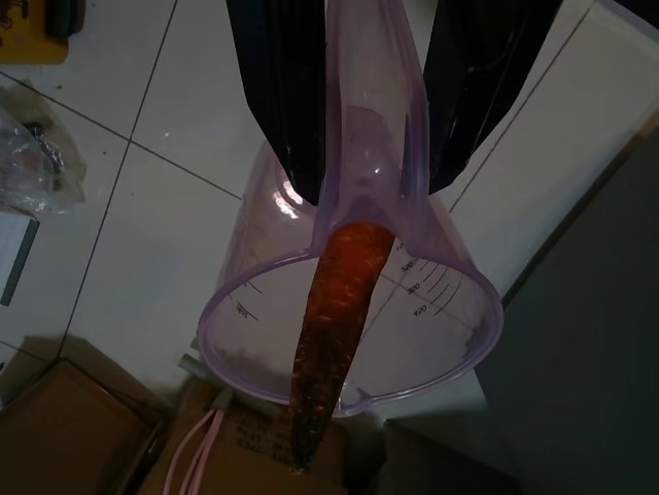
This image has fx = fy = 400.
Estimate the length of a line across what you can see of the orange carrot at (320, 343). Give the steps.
True size ~ 1.4 cm
Edges: (300, 336), (353, 355)
Apparent size = sqrt((353 - 300)**2 + (355 - 336)**2) = 56 px
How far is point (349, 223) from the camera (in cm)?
8.7
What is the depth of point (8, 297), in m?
0.709
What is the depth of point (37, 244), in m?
0.664
